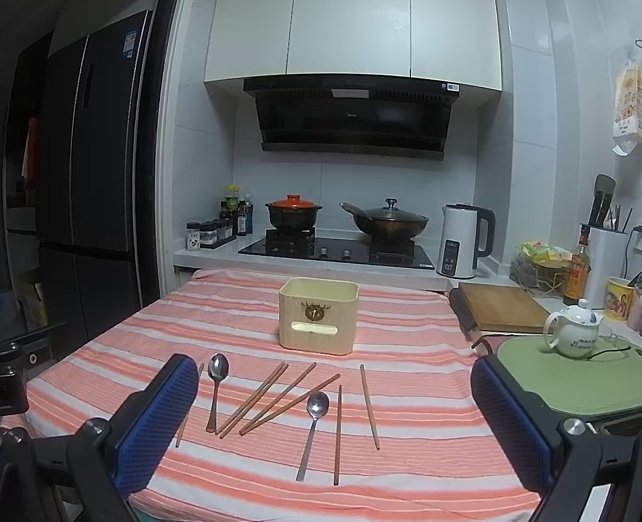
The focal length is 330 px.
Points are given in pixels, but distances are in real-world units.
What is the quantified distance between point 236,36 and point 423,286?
1.290m

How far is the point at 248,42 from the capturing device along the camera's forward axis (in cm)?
117.5

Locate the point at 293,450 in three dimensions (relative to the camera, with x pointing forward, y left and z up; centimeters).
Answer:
(40.9, 4.1, -26.5)

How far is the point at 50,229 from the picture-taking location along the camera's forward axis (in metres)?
1.303

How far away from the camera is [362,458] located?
1.302 feet

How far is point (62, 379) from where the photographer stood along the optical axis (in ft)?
1.520

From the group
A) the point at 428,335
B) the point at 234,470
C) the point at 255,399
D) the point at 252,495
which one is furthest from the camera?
the point at 428,335

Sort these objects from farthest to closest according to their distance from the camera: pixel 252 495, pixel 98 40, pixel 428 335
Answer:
pixel 98 40, pixel 428 335, pixel 252 495

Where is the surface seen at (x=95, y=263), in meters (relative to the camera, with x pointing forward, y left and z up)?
(1.251, 1.022, -0.015)

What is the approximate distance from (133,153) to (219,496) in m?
1.205

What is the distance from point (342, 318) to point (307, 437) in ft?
0.897

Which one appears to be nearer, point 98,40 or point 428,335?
point 428,335

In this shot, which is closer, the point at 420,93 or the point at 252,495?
the point at 252,495

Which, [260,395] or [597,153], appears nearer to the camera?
[260,395]

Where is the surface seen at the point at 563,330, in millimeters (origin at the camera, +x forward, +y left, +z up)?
(492, -455, -133)

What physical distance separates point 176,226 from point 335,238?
0.743m

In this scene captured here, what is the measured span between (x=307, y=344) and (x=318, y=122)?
3.576ft

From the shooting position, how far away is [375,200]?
1619mm

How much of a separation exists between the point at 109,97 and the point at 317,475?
1500mm

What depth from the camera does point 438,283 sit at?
3.514ft

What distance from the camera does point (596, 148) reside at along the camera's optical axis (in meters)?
0.783

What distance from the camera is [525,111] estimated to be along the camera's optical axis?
95.4 cm

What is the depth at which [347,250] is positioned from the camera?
1269 mm
